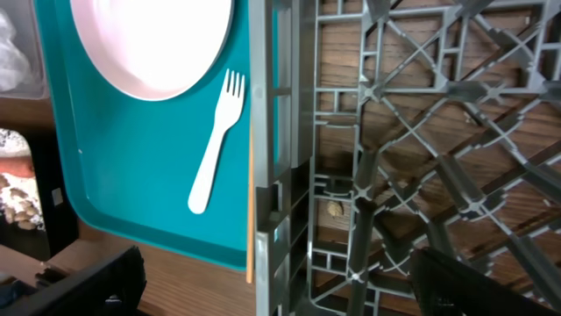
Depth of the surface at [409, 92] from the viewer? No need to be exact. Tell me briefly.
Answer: About 21 cm.
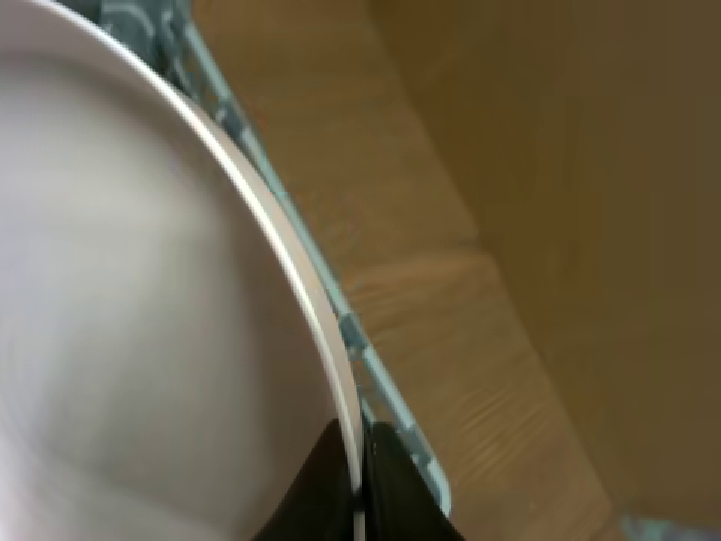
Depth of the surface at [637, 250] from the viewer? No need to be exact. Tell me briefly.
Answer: About 48 cm.
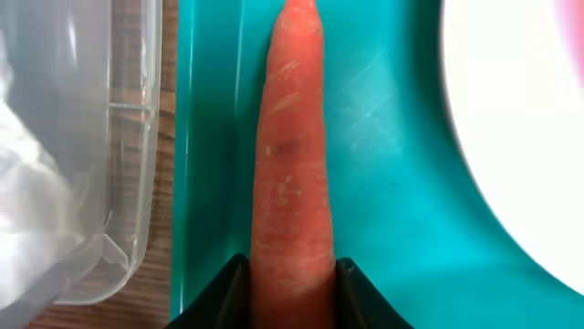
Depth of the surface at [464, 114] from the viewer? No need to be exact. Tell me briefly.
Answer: About 8 cm.
